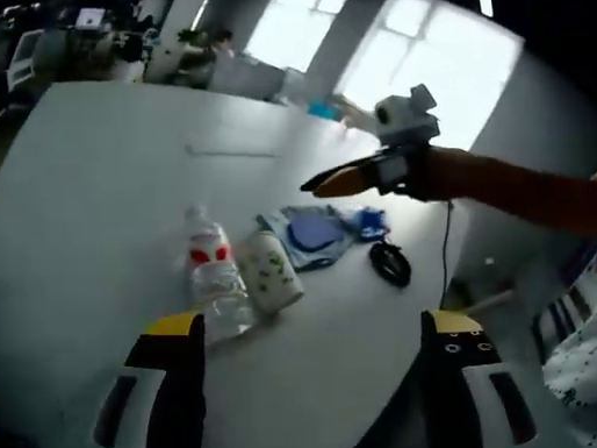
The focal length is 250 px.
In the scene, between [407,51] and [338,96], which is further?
[338,96]

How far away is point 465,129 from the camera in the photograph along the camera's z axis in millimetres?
1875

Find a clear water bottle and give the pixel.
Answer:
(210, 275)

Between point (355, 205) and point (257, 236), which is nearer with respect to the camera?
point (257, 236)

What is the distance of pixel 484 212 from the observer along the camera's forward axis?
1.838 m

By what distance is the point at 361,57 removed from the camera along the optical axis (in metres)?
2.451

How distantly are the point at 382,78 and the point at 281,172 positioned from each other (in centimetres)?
252.2

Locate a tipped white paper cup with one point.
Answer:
[273, 271]

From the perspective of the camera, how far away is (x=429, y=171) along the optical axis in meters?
0.260

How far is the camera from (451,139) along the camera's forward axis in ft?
6.536

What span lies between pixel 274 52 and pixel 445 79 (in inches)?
103.33

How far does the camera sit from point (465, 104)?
1814 mm

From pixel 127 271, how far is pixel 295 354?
21.5 centimetres

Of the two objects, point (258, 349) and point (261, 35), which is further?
point (261, 35)

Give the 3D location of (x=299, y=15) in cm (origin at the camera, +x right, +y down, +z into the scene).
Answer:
(-2.5, -316.3, 277.2)

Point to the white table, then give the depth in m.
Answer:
[108,192], 0.293 m

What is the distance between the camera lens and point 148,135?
0.458m

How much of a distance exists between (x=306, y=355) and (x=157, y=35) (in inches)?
230.07

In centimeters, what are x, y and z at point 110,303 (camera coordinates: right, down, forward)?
(-19.7, 8.5, 19.3)

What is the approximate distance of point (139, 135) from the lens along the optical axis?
445 mm
